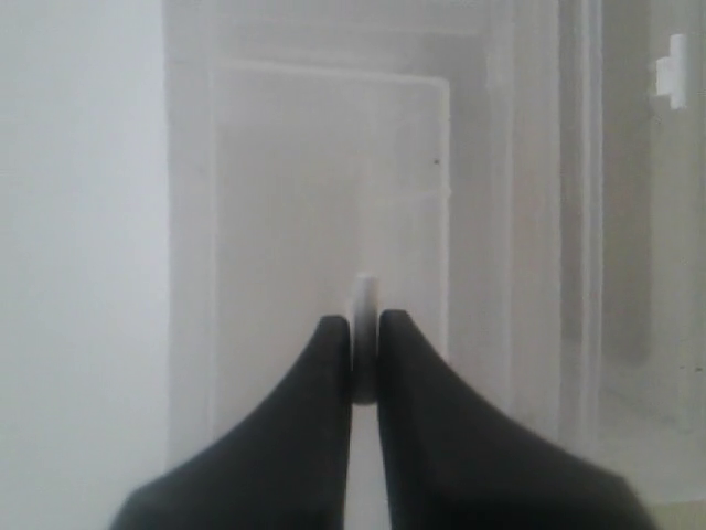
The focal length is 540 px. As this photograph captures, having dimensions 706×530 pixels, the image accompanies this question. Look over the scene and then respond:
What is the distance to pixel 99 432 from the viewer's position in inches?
8.02

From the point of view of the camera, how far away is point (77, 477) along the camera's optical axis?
0.204 meters

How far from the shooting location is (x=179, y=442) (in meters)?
0.203

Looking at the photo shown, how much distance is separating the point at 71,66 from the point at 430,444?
19.2 cm

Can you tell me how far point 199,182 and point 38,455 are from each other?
11.8cm

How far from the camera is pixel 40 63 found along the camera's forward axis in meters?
0.199

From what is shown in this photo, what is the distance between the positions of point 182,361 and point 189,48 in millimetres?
116

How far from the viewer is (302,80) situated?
0.207 meters

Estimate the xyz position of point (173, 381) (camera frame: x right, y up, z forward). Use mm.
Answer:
(-66, -52, 203)

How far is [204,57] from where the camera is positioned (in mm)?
203

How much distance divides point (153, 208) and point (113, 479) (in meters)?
0.102

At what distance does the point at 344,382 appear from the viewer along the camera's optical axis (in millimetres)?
103

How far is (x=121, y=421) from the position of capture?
0.204m

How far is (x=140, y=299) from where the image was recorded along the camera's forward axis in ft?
0.664

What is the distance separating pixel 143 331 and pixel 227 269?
38 millimetres

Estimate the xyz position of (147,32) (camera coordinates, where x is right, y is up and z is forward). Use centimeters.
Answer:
(-7.4, 7.6, 20.0)

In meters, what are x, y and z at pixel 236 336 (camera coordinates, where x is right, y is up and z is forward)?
(-0.043, -0.036, 0.205)

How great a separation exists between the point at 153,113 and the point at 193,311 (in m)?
0.074
